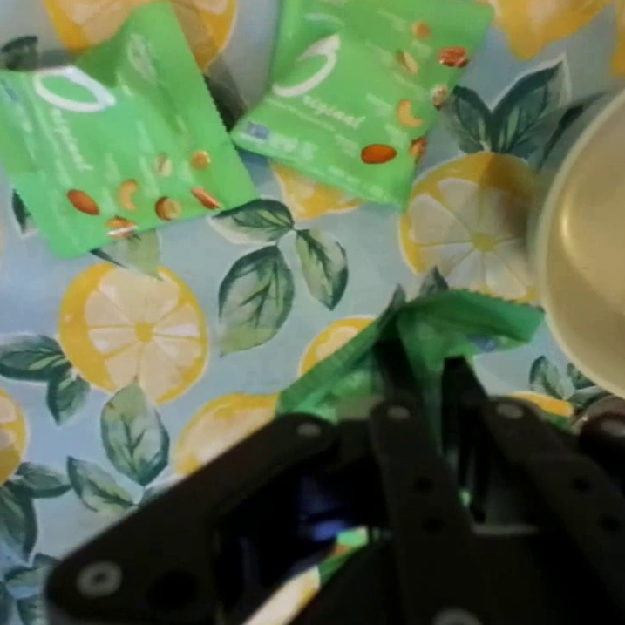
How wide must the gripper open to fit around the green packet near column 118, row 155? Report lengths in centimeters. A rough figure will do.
My estimate is 10 cm.
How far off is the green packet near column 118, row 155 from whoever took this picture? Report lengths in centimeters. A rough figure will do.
27 cm from the camera.
